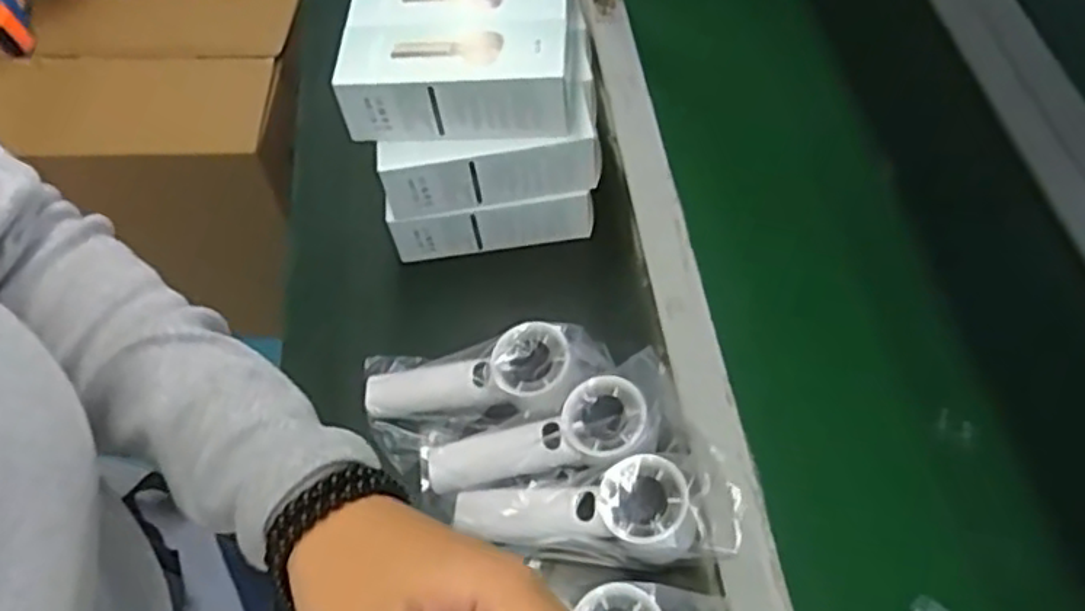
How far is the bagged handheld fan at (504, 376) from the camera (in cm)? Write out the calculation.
Opposite edges: (369, 376), (610, 370)
Real size ≈ 17.6 cm
Apparent size = √((610 − 369)² + (376 − 370)²) = 241 px
Focal length ≈ 820 px
Depth = focal length × real size / apparent size = 820 × 17.6 / 241 = 59.9 cm
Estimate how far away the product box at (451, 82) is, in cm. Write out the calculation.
Opposite edges: (331, 84), (570, 72)
Real size ≈ 17.5 cm
Apparent size = √((570 − 331)² + (84 − 72)²) = 239 px
Depth = focal length × real size / apparent size = 820 × 17.5 / 239 = 60.0 cm
